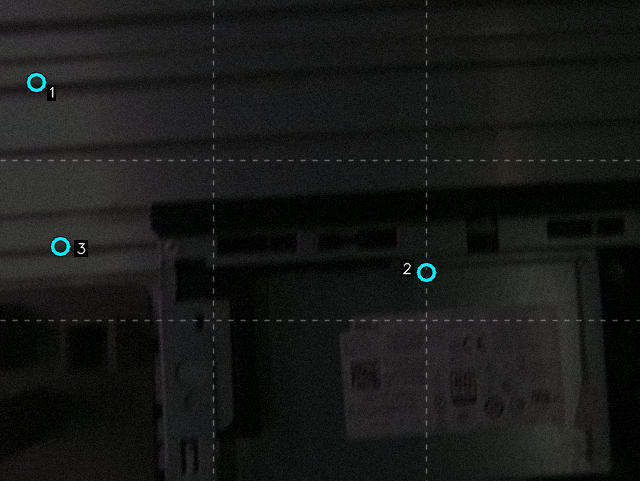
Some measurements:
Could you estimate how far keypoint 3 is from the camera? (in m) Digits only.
0.368
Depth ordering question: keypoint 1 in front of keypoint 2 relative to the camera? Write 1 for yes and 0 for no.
0
